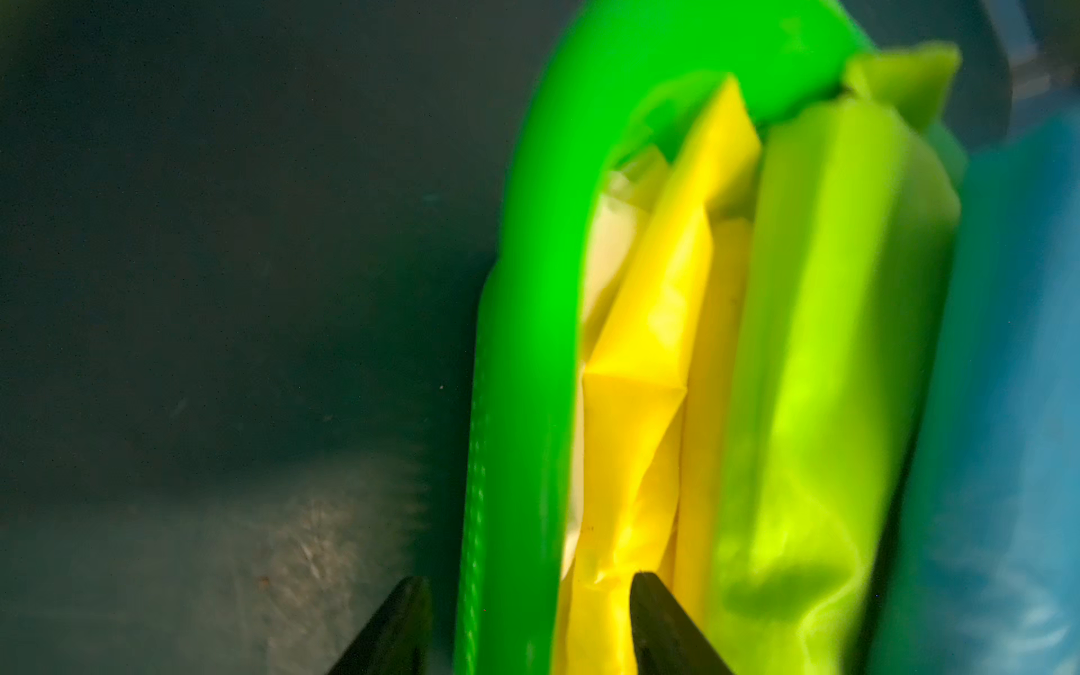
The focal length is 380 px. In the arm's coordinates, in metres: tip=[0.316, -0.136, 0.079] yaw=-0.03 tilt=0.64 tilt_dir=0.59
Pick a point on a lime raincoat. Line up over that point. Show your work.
Lime raincoat: pixel (818, 350)
Going straight down, the gripper lands at: (450, 470)
Offset right in the picture: about 0.059 m
Offset up in the picture: about 0.051 m
Picture right, in the arm's axes = (cos(yaw), sin(yaw)) = (cos(-0.03), sin(-0.03)) = (1.000, -0.030)
Picture up, in the arm's axes = (-sin(yaw), cos(yaw)) = (0.030, 1.000)
Move = offset right * picture right + offset up * picture up = 0.059 * (1.000, -0.030) + 0.051 * (0.030, 1.000) = (0.061, 0.049) m
New position = tip + move = (0.316, -0.136) + (0.061, 0.049) = (0.377, -0.087) m
Distance to move = sqrt(0.061^2 + 0.049^2) = 0.078 m
Lined up before moving (within 0.02 m)? 0.078 >= 0.02, so no
